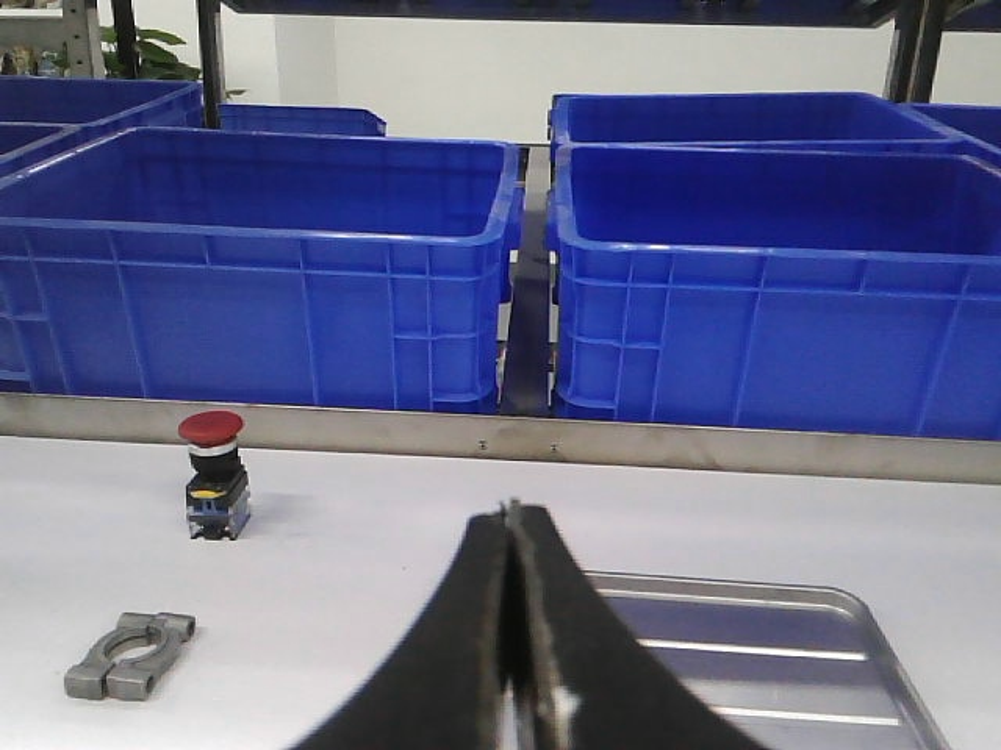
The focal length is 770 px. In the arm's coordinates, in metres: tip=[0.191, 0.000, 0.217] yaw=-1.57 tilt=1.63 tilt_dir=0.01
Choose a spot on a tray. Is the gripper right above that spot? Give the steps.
Tray: at (793, 663)
Where the gripper would land: below the image
Offset right in the image ≈ 0.146 m
Offset up in the image ≈ 0.235 m
Image right, in the arm's axes = (cos(yaw), sin(yaw)) = (cos(-1.57), sin(-1.57)) = (0.001, -1.000)
Image up, in the arm's axes = (-sin(yaw), cos(yaw)) = (1.000, 0.001)
Move = offset right × image right + offset up × image up = 0.146 × (0.001, -1.000) + 0.235 × (1.000, 0.001) = (0.235, -0.146) m
Target = tip + move = (0.191, 0.000) + (0.235, -0.146) = (0.426, -0.146) m
Length of the move = √(0.235² + (-0.146)²) = 0.277 m
Lined up (within 0.02 m)? 0.277 ≥ 0.02, so no
